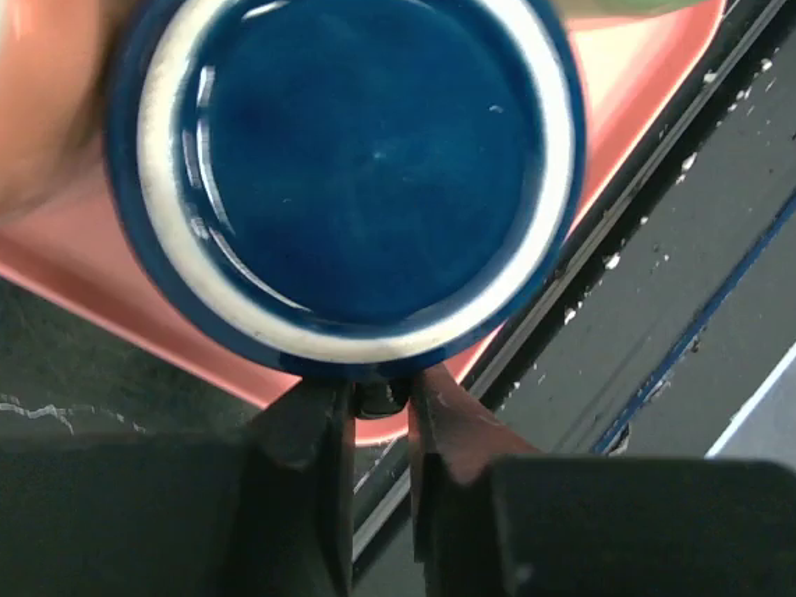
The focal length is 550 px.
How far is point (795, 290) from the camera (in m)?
0.253
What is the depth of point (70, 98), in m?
0.078
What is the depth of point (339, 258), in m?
0.092
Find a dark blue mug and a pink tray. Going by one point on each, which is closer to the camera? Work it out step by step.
Dark blue mug: at (346, 129), depth: about 8.7 cm
Pink tray: at (67, 253), depth: about 15.6 cm
Compare the depths: 8.7 < 15.6
Closer to the camera: dark blue mug
